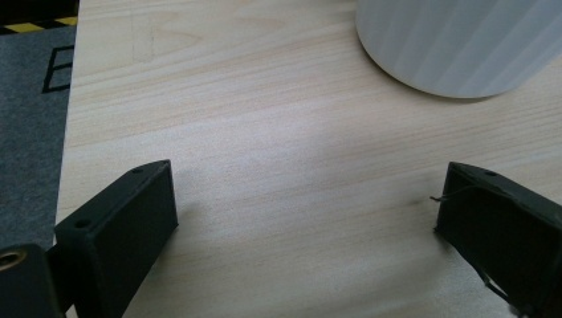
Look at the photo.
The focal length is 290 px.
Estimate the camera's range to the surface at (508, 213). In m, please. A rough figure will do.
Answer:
0.07 meters.
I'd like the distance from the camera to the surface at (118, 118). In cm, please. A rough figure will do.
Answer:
13 centimeters.
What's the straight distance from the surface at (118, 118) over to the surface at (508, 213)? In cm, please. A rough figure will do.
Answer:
14 centimeters.
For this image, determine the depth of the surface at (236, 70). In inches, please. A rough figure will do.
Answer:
5 inches.
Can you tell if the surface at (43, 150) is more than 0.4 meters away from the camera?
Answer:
Yep.
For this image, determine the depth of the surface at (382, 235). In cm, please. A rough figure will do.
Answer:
10 centimeters.
